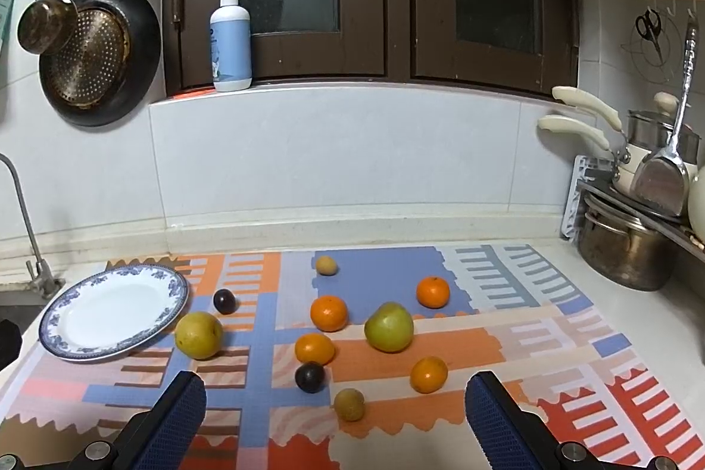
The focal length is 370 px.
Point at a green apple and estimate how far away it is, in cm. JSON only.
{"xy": [387, 329], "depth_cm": 34.5}
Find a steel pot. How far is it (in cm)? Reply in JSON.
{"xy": [622, 249], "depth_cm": 45.1}
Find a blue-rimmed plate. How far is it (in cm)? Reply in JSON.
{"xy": [109, 313], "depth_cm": 41.6}
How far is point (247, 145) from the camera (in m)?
0.52
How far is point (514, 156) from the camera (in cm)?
55.6
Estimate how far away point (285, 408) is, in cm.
30.2
